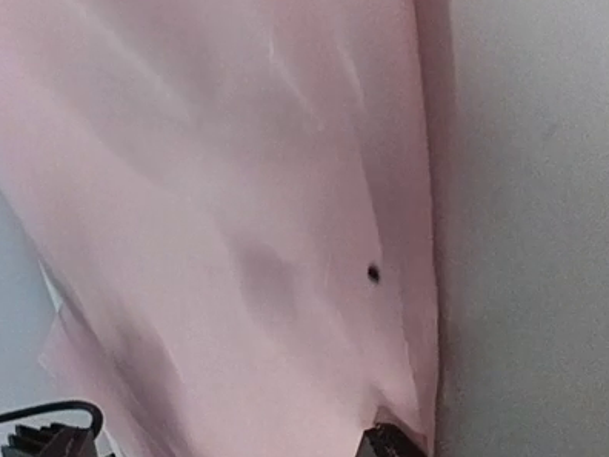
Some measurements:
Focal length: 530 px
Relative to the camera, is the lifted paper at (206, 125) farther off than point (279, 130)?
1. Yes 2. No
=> 1. Yes
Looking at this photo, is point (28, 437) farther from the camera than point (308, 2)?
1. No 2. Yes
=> 2. Yes
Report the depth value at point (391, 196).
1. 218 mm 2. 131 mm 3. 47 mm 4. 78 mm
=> 4. 78 mm
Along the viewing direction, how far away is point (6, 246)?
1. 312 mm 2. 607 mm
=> 2. 607 mm
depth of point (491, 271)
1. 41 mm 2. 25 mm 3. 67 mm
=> 3. 67 mm
